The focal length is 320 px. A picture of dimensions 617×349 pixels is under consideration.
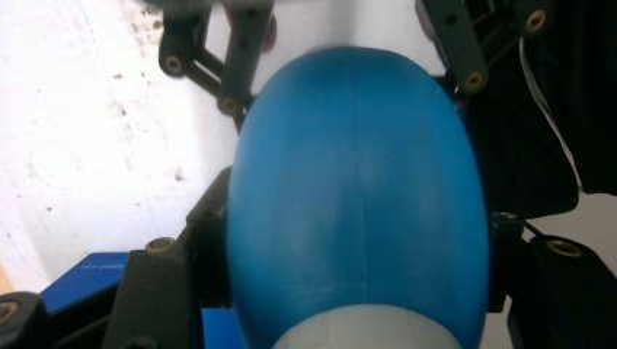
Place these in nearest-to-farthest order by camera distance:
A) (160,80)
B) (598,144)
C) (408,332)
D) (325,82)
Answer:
(408,332), (325,82), (160,80), (598,144)

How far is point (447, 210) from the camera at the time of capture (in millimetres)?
66

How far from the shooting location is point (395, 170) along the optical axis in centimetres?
6.7

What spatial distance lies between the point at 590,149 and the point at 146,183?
1.498ft

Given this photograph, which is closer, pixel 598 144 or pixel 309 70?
pixel 309 70

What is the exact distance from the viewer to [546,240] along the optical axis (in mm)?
73

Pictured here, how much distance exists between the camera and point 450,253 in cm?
6.6

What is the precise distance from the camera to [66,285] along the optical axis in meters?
0.296

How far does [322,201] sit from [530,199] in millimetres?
410

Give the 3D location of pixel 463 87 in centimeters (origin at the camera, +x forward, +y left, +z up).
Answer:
(9.5, -4.7, 2.6)

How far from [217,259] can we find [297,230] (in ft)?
0.089

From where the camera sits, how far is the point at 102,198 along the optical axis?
1.046 feet

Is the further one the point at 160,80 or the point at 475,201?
the point at 160,80

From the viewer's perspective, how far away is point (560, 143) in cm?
34.4

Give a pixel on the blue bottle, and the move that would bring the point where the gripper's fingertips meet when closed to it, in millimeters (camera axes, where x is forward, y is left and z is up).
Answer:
[357, 197], offset (-47, 0, 2)

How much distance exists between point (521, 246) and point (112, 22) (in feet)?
1.020

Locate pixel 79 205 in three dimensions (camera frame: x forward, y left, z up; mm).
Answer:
(324, 236, -33)

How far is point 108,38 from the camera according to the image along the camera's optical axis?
0.260 metres
